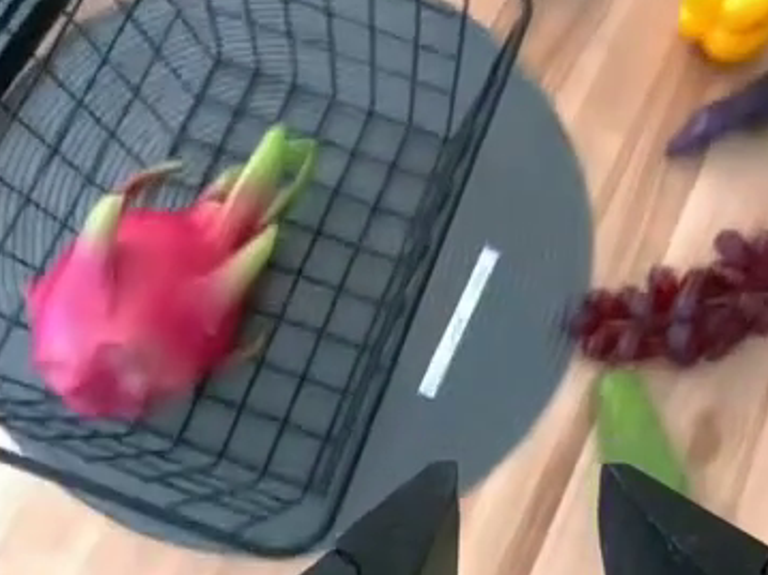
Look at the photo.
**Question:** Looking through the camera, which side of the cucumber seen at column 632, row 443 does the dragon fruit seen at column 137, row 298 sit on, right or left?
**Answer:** left

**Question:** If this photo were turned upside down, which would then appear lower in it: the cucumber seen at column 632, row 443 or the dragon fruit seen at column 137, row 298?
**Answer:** the dragon fruit

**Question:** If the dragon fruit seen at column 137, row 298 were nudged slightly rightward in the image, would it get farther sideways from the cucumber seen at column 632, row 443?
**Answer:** no

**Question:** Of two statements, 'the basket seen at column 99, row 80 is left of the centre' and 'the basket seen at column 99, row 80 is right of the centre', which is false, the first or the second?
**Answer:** the second

